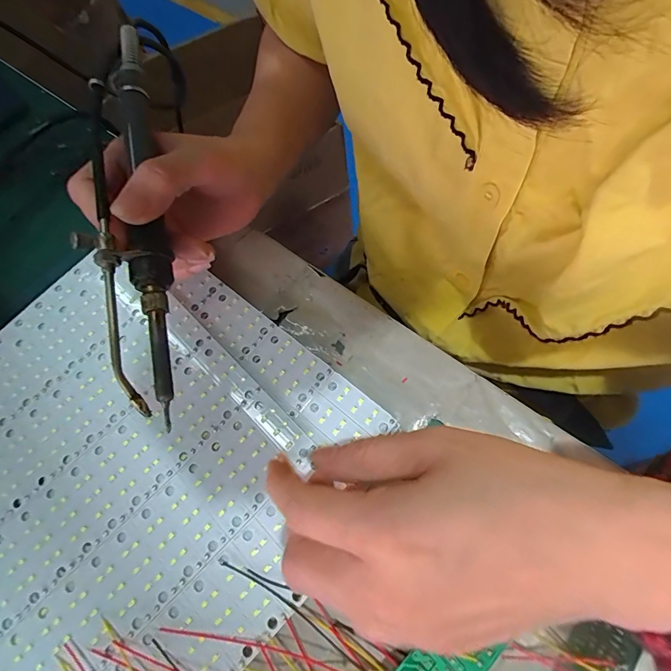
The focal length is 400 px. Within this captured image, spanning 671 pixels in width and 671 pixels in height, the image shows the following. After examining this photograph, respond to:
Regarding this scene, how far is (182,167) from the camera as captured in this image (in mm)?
195

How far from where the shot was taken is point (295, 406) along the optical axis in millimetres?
228

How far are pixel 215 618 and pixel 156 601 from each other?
0.100 feet

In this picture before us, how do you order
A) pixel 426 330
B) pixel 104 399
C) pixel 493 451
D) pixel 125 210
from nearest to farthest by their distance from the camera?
1. pixel 493 451
2. pixel 125 210
3. pixel 104 399
4. pixel 426 330

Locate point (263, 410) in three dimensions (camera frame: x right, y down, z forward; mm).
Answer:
(-41, 43, 226)

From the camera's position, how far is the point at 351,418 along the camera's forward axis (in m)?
0.224

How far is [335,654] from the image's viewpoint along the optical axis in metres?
0.193

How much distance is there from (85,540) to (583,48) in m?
0.307

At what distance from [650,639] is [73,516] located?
0.252 m

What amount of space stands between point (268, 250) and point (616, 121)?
201mm

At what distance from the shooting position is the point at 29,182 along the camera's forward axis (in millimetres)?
291

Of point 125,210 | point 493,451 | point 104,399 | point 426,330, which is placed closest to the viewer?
point 493,451

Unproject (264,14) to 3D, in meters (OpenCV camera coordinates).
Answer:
(-0.053, -0.242, 0.302)

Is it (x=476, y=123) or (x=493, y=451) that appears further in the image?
(x=476, y=123)

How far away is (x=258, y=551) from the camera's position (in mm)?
201

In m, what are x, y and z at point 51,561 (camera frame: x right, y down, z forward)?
(-0.144, 0.115, 0.203)

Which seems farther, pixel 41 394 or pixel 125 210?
pixel 41 394

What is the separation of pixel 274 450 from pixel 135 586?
3.61 inches

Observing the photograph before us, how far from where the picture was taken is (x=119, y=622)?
192 millimetres

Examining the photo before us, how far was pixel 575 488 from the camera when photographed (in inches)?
5.05

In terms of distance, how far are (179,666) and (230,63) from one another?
1139 mm

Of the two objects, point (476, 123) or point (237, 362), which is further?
point (237, 362)

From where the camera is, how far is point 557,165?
0.179 m
